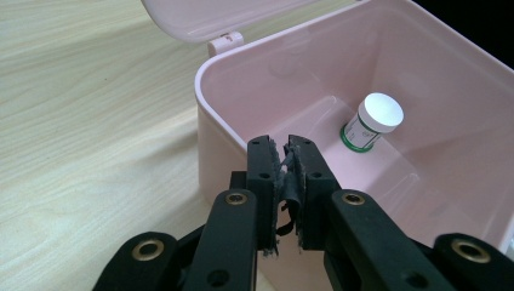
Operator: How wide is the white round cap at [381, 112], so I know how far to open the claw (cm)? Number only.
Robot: 3.7
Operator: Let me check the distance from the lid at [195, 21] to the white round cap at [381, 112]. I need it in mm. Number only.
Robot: 187
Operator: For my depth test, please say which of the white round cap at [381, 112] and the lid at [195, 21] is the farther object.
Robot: white round cap
